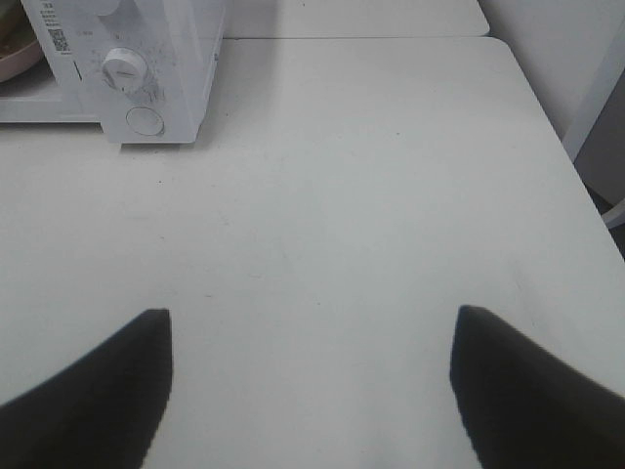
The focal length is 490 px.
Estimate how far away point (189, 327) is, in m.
0.387
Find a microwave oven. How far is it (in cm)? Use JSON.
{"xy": [131, 65], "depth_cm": 43.4}
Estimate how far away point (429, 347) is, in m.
0.371
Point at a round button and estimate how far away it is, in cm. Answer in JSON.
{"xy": [144, 121], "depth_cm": 49.8}
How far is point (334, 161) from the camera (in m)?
0.518
